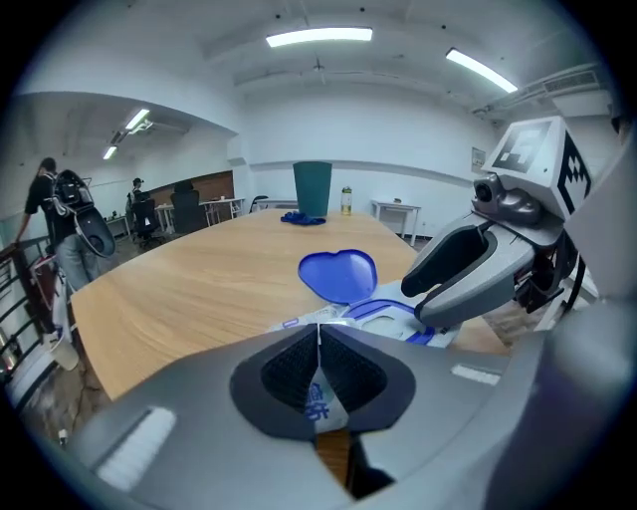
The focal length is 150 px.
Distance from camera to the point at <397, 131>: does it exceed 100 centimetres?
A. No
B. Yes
B
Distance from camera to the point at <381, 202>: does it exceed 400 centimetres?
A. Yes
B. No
B
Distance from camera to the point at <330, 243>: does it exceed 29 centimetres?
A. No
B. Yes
B
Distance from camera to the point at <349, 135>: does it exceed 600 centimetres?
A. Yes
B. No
B
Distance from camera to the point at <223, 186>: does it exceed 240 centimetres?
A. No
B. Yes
B
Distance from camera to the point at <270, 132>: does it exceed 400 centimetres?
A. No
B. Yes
A
